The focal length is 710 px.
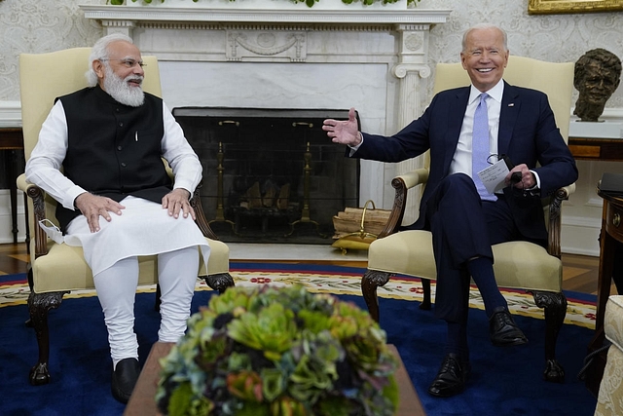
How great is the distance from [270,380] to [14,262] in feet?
12.1

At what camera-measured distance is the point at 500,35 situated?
2.86 metres

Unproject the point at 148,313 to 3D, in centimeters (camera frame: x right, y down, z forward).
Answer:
(-75, 48, 326)

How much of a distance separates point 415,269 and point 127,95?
129 cm

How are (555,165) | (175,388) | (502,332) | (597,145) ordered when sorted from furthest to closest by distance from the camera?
(597,145)
(555,165)
(502,332)
(175,388)

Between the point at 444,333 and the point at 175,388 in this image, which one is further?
the point at 444,333

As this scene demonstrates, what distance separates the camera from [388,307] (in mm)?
3438

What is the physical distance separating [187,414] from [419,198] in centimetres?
407

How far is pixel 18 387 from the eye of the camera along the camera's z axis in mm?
2441

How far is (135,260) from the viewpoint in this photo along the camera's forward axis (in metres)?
2.40

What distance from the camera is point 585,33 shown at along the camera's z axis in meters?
4.70

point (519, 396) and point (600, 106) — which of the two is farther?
point (600, 106)

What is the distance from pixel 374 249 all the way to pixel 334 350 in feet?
5.33

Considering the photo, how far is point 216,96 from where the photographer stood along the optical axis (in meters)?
4.98

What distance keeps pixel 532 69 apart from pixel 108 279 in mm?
1971

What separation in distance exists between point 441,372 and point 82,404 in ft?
3.92

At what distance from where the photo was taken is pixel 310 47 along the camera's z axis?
489 cm

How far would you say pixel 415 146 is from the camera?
307 centimetres

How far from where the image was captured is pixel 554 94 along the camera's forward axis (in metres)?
3.03

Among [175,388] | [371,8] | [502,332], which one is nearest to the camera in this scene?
[175,388]

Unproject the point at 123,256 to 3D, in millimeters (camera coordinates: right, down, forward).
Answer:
(-617, 160, 2332)

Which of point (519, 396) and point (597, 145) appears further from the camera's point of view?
point (597, 145)

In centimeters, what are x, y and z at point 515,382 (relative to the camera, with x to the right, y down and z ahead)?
(73, 62, 255)
